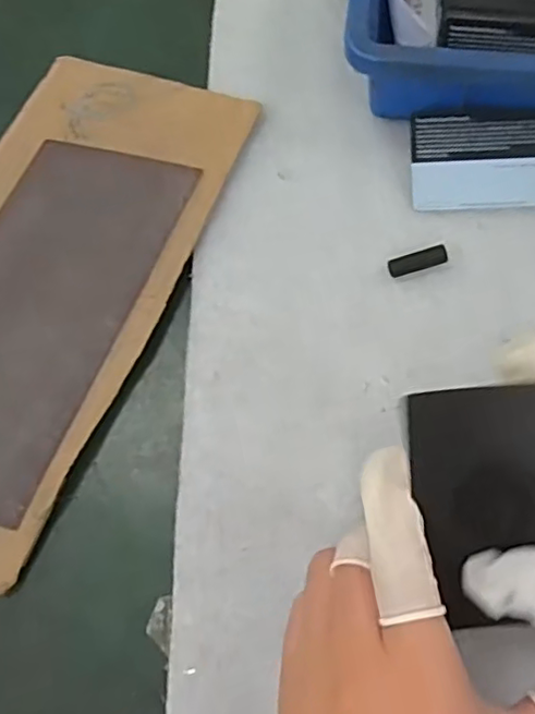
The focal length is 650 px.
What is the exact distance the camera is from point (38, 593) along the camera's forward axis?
310mm

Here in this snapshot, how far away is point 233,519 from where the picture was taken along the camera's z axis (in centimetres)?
30.3

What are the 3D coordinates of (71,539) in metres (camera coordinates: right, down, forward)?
(-0.087, 0.080, 0.314)

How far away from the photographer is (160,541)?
1.011 feet

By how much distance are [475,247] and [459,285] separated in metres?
0.023

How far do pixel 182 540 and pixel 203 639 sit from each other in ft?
0.135

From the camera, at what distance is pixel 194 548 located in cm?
30.5

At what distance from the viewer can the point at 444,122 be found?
0.332 meters

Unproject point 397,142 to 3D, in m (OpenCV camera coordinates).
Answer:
(0.073, -0.122, 0.355)

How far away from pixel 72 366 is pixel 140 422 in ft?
0.145

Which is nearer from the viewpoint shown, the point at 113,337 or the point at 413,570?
the point at 413,570

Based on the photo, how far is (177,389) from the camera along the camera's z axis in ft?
1.081

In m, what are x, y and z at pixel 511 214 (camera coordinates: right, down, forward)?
(0.132, -0.077, 0.336)

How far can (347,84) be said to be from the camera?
36.7cm

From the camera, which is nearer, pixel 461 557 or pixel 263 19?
pixel 461 557

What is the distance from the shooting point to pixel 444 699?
0.197 meters

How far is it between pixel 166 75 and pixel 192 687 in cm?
32.2

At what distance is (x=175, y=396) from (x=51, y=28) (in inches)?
10.54

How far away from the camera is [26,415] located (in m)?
0.327

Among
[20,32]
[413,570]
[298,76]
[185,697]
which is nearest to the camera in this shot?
[413,570]

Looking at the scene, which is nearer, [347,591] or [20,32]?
[347,591]

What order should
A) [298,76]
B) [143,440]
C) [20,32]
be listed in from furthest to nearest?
[20,32], [298,76], [143,440]

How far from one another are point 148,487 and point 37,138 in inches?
8.40
